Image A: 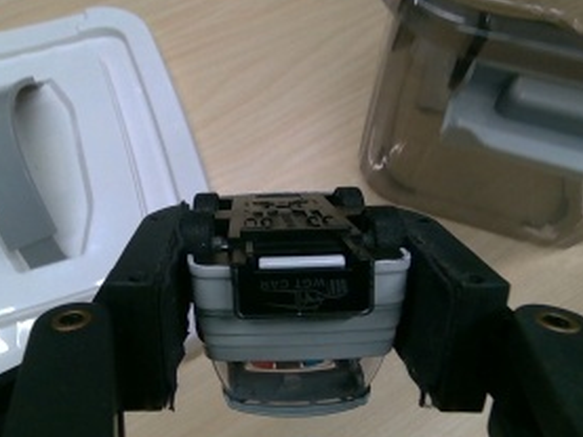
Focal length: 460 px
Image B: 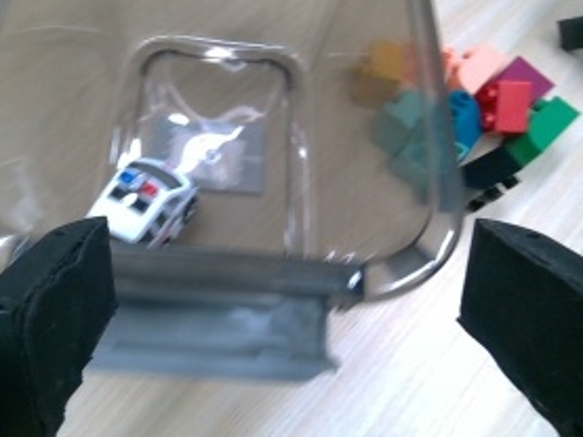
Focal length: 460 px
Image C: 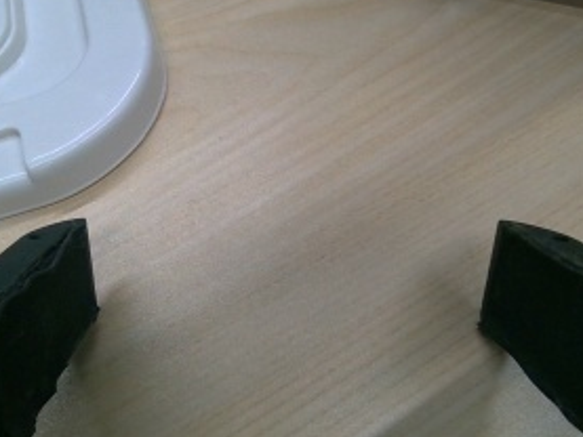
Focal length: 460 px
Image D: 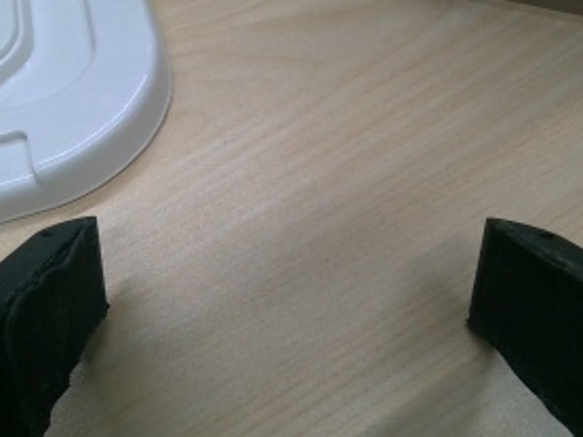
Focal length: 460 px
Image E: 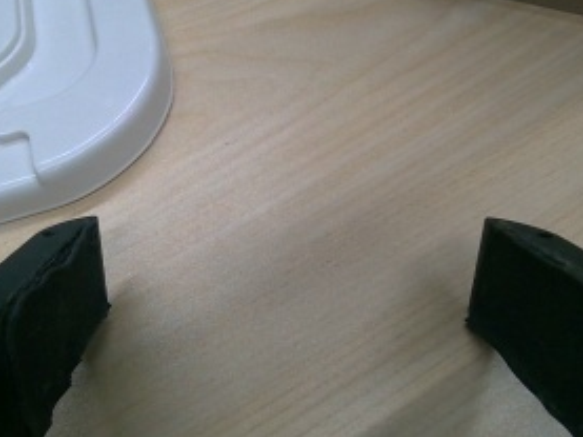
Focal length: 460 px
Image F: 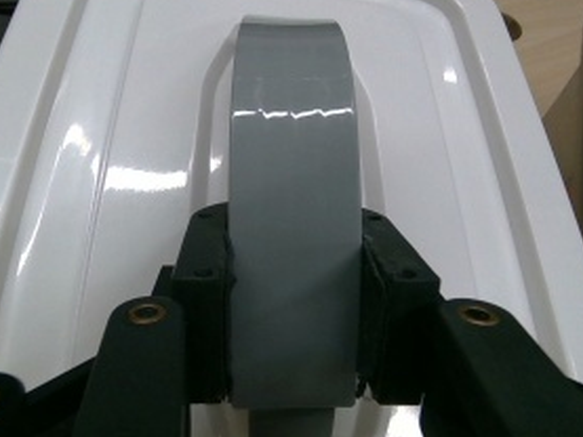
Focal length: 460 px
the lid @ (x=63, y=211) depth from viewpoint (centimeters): 10.6
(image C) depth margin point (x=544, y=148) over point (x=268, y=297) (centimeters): 2.6
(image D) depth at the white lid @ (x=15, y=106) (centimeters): 10.9
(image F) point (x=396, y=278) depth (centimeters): 7.4
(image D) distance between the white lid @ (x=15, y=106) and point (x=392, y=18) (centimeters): 11.7
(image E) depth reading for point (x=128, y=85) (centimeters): 11.5
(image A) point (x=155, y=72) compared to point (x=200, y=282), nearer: point (x=200, y=282)
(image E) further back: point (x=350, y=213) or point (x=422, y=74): point (x=422, y=74)
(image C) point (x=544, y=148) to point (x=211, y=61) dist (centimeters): 9.6
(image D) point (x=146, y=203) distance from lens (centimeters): 11.3
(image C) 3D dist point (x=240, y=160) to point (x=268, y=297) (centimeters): 3.8
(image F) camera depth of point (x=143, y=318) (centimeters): 6.7
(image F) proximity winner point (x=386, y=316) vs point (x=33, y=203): point (x=386, y=316)
